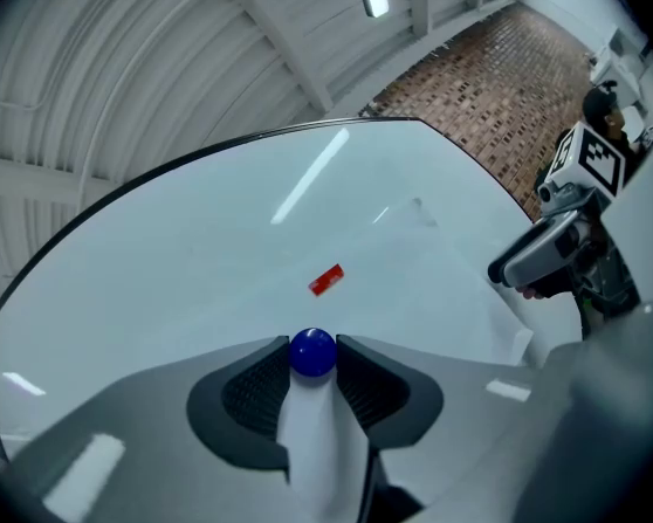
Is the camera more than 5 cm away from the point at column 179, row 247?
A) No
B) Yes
B) Yes

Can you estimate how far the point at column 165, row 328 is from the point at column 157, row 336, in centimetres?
0.8 cm

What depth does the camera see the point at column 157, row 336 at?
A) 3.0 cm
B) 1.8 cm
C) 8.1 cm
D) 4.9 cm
C) 8.1 cm

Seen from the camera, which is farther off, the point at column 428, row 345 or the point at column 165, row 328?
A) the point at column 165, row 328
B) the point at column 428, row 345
B) the point at column 428, row 345

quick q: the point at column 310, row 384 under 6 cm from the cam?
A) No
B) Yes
A) No

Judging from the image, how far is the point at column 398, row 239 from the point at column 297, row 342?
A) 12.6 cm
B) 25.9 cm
A) 12.6 cm

